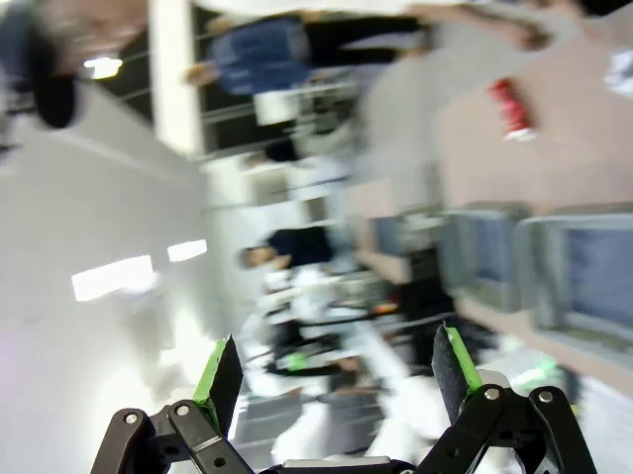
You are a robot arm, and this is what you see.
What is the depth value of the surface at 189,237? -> ~15.8 ft
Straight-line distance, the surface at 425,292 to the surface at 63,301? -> ~6.9 ft
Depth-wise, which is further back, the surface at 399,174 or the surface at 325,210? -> the surface at 325,210
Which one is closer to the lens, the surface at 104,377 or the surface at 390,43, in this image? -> the surface at 104,377
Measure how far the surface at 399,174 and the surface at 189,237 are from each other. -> ~9.5 ft
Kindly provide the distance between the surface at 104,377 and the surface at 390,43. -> ~10.6 ft
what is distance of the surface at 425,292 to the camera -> ~6.7 ft
